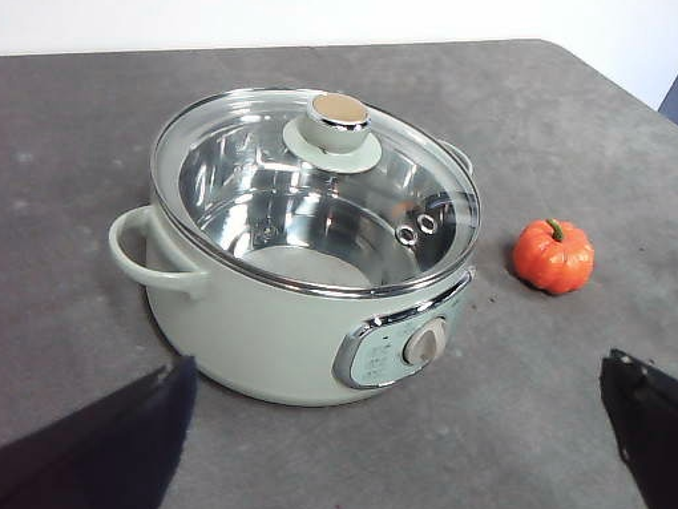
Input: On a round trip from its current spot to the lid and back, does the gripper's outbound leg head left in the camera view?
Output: Yes.
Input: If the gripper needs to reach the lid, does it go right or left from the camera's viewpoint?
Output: Left.
